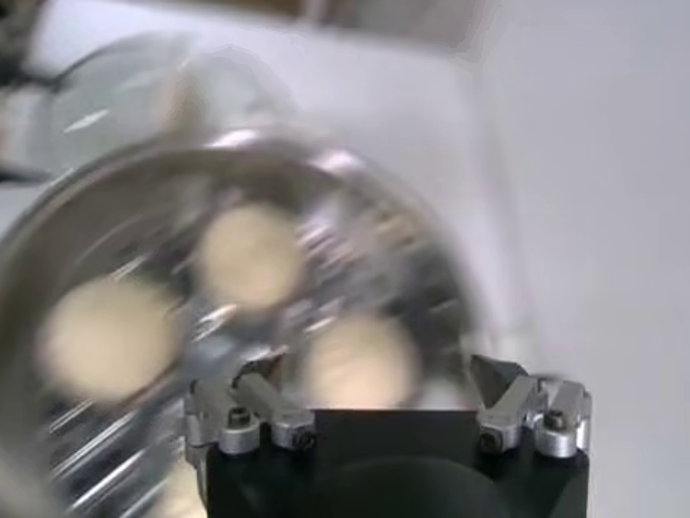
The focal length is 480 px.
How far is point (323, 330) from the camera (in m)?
0.329
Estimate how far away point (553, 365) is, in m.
0.528
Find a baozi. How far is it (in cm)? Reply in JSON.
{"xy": [356, 358], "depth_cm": 30.6}
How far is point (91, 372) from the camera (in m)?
0.292
